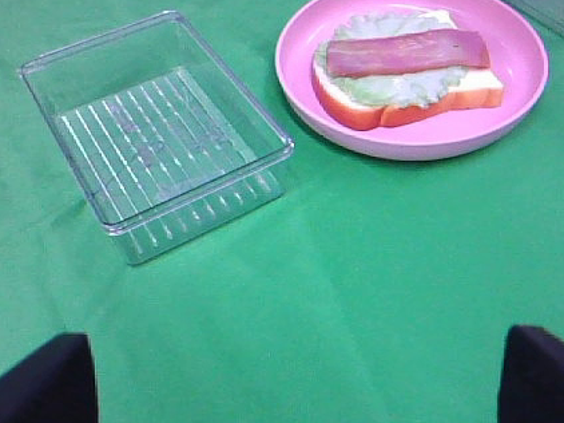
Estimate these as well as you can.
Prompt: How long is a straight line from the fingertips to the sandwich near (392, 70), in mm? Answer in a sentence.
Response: The sandwich near (392, 70) lies roughly 417 mm from the fingertips.

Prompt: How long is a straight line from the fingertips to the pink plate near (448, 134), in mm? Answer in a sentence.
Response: The pink plate near (448, 134) lies roughly 403 mm from the fingertips.

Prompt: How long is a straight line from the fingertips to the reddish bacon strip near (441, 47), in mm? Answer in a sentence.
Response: The reddish bacon strip near (441, 47) lies roughly 439 mm from the fingertips.

